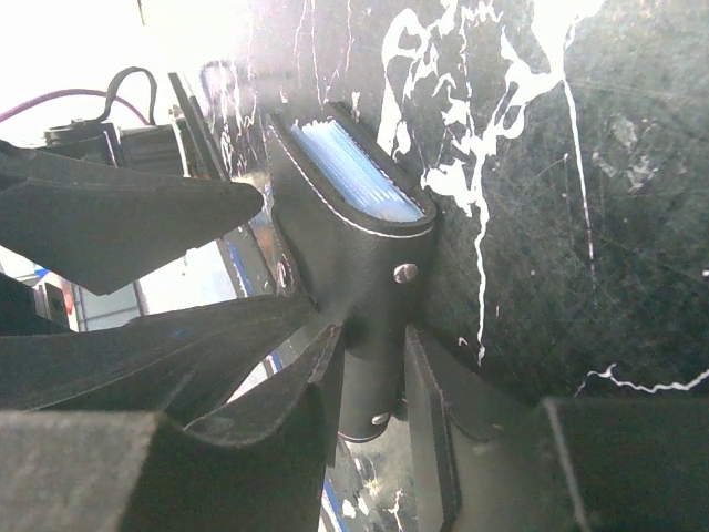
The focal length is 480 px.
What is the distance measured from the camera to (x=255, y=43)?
0.233 metres

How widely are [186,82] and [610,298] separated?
471 mm

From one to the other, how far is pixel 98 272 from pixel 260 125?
0.390ft

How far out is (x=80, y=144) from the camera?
1.415ft

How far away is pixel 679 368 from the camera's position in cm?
7.3

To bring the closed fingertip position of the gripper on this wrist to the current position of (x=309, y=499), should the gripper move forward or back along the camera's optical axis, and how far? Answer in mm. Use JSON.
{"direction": "back", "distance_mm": 39}

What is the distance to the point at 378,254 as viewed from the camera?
0.403 ft

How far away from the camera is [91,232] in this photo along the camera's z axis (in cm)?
16.7

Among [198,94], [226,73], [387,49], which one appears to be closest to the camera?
[387,49]

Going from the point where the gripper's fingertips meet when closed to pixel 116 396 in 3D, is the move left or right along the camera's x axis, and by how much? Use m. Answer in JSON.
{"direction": "left", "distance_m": 0.068}

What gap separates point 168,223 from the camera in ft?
0.590

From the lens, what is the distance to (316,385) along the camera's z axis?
0.107 m

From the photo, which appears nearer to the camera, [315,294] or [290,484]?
[290,484]

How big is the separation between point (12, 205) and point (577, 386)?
0.162m

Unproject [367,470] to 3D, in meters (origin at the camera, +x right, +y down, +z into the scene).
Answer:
(0.007, 0.103, 0.241)

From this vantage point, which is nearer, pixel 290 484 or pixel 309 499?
pixel 290 484

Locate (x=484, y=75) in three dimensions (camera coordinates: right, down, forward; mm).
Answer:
(27, -39, 97)

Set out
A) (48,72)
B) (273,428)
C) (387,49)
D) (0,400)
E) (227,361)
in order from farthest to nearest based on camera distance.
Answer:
(48,72) > (227,361) > (387,49) > (0,400) > (273,428)

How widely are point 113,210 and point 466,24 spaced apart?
0.127 metres

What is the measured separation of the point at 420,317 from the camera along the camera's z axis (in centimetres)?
14.4

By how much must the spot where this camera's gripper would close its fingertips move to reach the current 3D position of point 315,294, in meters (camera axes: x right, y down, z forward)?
(-0.019, -0.011, 0.012)

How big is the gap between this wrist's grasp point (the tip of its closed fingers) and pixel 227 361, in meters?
0.048

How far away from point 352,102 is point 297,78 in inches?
2.01

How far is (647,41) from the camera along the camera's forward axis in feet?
0.215

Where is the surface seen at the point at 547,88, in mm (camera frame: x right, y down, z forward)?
(34, -32, 84)

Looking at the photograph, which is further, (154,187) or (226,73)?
(226,73)
